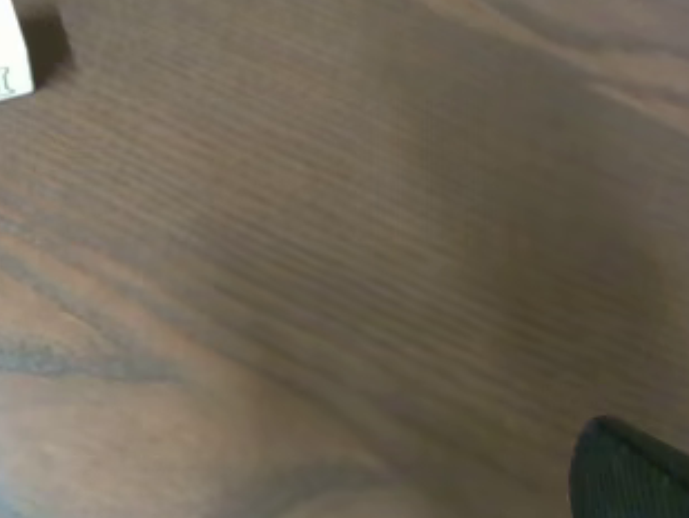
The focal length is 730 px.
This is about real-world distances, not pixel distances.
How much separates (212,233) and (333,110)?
0.229ft

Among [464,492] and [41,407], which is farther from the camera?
[464,492]

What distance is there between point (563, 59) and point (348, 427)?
182 millimetres

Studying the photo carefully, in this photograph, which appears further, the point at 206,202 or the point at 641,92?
the point at 641,92

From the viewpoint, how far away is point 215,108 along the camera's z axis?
26.7 cm

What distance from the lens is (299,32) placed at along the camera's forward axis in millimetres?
287

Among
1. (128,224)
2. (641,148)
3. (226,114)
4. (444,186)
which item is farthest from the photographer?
(641,148)

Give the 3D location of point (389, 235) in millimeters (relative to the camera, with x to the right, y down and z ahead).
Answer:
(15, -9, 278)

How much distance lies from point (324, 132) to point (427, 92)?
0.158 feet

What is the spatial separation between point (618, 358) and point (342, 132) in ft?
0.437

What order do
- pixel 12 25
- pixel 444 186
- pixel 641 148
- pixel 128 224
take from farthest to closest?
pixel 641 148 → pixel 444 186 → pixel 128 224 → pixel 12 25

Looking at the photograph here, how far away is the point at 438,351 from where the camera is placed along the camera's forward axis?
27.3cm

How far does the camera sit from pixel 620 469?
0.296 ft

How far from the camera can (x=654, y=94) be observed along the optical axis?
0.333m

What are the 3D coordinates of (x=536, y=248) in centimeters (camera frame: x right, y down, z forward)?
(7.2, -0.5, 29.7)

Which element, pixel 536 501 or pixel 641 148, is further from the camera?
pixel 641 148

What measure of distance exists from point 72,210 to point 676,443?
0.235m

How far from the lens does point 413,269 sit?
0.278 metres

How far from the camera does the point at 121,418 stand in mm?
232

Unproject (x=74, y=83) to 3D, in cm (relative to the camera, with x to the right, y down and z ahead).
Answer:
(-9.9, -6.5, 25.2)

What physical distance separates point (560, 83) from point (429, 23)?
6.1 centimetres

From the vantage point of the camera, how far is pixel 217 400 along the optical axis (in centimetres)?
24.3

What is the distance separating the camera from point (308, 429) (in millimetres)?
251
